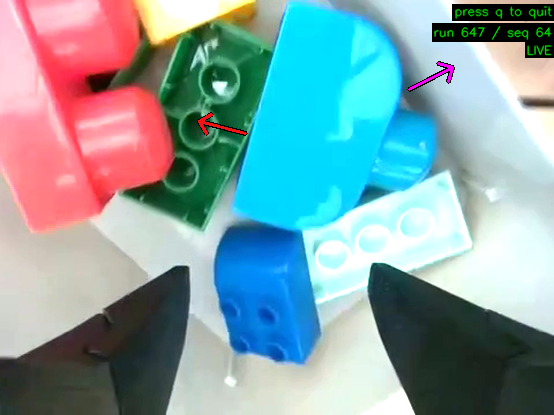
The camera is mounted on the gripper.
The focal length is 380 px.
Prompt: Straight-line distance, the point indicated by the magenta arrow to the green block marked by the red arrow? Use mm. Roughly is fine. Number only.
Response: 71

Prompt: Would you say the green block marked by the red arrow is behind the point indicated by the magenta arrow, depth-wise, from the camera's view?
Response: yes

